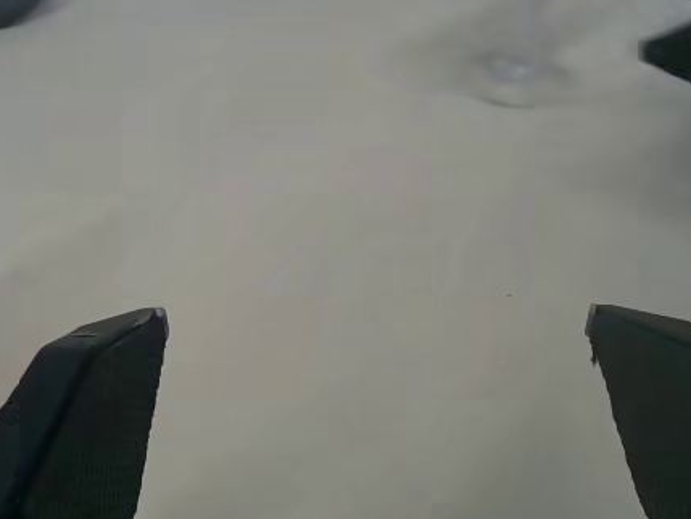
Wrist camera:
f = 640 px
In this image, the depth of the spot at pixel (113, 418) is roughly 7.7 centimeters.
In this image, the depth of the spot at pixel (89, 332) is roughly 8.3 centimeters.
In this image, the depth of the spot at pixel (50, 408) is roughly 6.4 centimeters.
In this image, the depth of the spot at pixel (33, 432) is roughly 6.2 centimeters.
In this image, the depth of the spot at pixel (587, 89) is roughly 36.8 centimeters.
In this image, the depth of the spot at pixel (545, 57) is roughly 39.7 centimeters.
